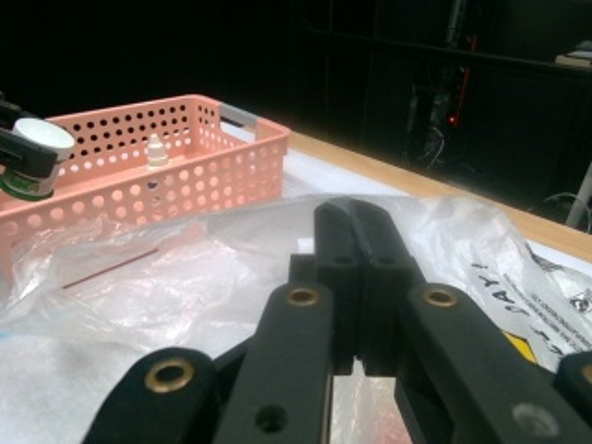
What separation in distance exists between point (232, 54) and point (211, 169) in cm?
103.6

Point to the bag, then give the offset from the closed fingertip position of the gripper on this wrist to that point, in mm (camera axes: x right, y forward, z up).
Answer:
[154, 278], offset (-125, 210, -38)

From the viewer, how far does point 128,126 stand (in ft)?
1.716

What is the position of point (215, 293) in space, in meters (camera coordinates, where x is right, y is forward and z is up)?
(-0.062, 0.314, -0.055)

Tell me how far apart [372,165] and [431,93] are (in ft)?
4.802

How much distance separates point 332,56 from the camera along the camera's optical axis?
1562 millimetres

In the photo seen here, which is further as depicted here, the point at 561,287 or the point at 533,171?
the point at 533,171

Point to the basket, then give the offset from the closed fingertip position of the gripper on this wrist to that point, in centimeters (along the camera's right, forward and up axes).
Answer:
[154, 174], offset (-13.4, 23.6, 4.7)

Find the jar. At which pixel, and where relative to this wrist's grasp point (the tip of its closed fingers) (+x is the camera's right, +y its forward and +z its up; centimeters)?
(45, 134), offset (-20.9, 20.9, 7.5)

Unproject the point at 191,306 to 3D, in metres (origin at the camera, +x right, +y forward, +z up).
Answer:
(-0.077, 0.303, -0.063)

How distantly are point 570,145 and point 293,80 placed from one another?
108.3 cm

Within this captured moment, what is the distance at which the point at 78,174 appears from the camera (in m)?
0.501

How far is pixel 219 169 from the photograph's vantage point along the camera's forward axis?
0.391 metres

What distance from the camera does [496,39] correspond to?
171.5 cm

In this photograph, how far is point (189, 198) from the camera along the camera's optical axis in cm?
38.4

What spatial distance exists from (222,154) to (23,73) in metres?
0.764

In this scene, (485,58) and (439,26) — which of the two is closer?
(485,58)

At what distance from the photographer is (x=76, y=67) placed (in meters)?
0.967

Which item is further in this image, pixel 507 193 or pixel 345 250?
pixel 507 193

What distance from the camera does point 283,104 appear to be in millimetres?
1524
